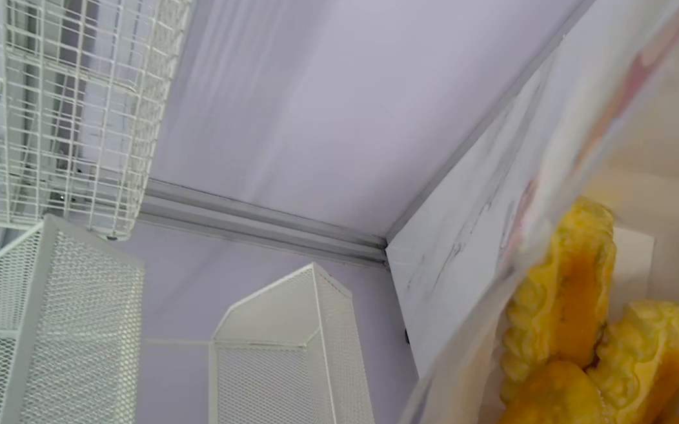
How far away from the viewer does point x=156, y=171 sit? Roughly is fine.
512 mm.
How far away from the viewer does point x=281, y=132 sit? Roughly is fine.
494 mm.
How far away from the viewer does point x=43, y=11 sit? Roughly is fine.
352 mm.
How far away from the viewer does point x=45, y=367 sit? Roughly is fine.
241 mm.
